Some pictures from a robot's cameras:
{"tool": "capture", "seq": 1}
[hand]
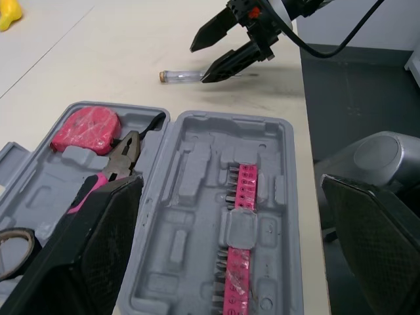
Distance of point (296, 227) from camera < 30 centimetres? Yes.
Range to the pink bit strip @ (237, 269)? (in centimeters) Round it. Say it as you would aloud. Eighteen centimetres.
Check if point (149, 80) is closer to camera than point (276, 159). No.
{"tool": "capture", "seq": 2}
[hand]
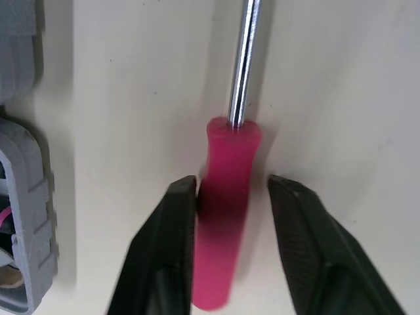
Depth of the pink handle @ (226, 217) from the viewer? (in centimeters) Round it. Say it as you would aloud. Nine centimetres.
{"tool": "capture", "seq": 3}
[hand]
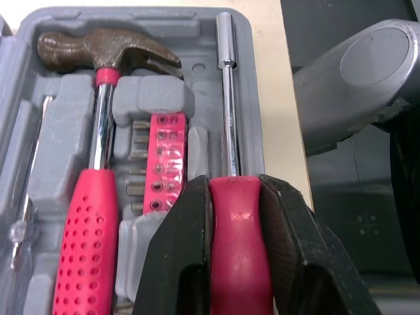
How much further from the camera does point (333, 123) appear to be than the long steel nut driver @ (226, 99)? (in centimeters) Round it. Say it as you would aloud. Fourteen centimetres.
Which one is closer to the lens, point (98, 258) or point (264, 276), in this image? Point (264, 276).
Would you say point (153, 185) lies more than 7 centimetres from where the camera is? Yes.
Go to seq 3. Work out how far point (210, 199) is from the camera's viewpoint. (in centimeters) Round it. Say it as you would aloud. Eight centimetres.
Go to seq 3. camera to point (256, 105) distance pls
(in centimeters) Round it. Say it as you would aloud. Twelve centimetres.
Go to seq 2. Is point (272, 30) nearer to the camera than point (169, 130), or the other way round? Point (272, 30).
